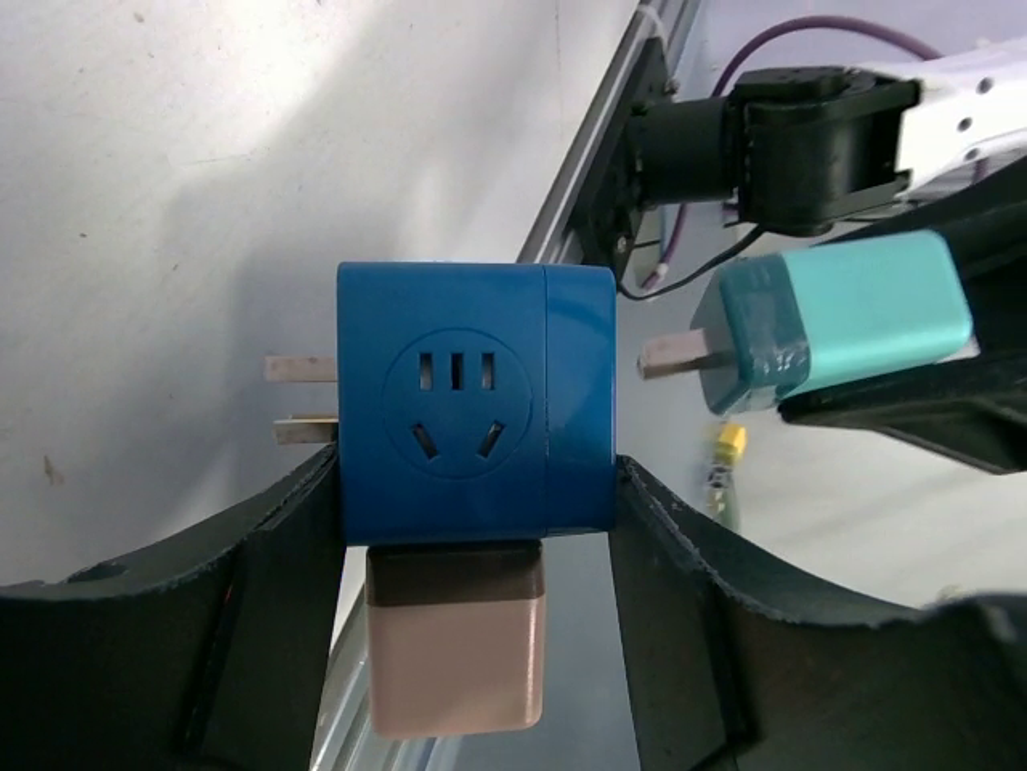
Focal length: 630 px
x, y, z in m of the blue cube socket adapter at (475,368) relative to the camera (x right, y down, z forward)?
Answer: [-0.007, -0.004, 0.129]
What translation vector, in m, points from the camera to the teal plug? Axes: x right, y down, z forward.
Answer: [0.056, -0.013, 0.119]
